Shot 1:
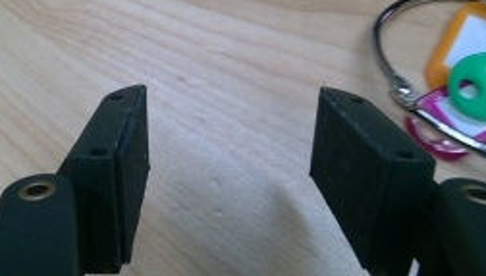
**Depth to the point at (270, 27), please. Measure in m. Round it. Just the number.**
0.15

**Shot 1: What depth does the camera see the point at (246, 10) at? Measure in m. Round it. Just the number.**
0.15

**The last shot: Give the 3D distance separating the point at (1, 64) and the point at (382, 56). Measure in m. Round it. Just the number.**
0.13

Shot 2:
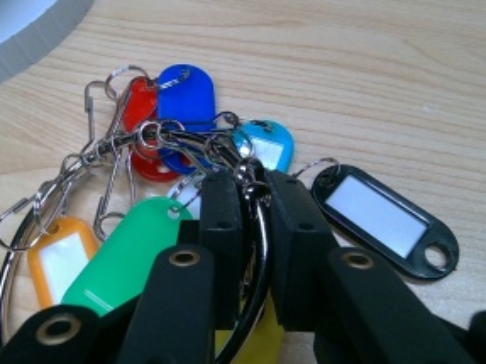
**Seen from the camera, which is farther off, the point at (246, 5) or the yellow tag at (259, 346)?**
point at (246, 5)

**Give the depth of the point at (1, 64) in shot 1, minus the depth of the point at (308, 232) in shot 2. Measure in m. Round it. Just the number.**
0.06

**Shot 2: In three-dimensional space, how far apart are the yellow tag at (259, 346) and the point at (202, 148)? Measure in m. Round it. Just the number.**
0.05

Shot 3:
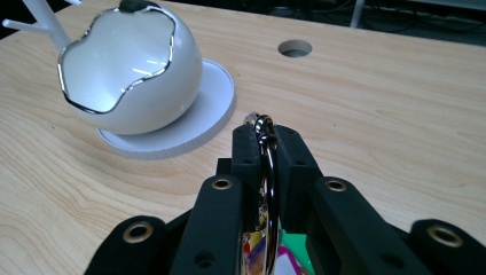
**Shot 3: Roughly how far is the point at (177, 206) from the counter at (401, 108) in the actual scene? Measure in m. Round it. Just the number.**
0.26

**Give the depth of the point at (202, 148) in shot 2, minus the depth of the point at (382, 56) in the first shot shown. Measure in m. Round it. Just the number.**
-0.04

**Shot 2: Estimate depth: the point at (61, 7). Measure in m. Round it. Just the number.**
0.16

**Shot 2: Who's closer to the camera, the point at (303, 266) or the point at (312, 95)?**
point at (303, 266)

